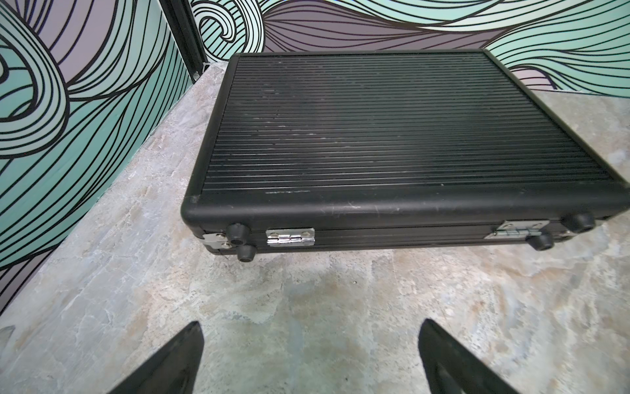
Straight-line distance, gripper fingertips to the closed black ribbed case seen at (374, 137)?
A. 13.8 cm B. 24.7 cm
A
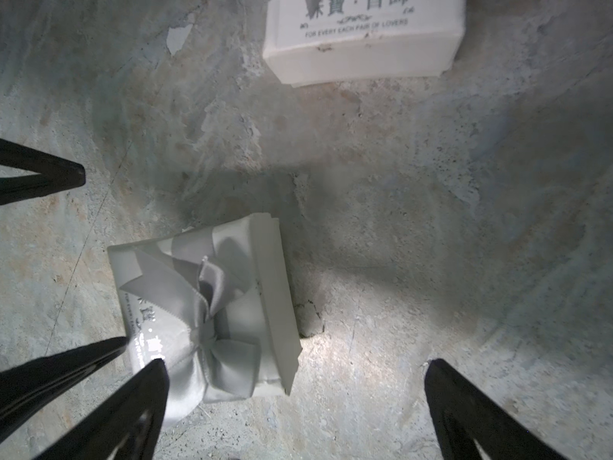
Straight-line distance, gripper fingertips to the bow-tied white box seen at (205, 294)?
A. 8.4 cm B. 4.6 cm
B
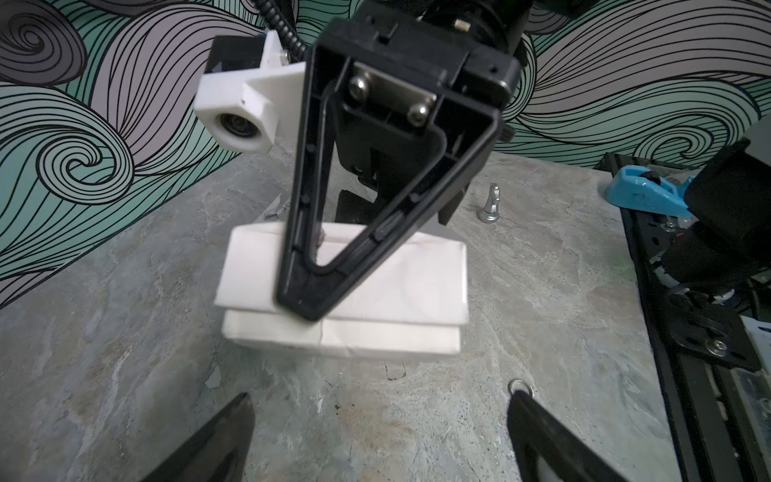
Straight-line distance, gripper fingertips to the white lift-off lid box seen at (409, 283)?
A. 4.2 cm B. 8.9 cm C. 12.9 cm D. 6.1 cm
A
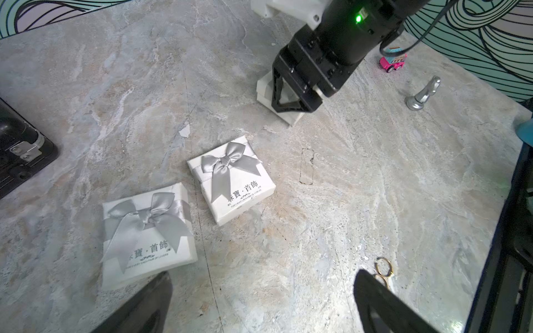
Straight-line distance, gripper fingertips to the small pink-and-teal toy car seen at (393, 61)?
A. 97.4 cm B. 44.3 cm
B
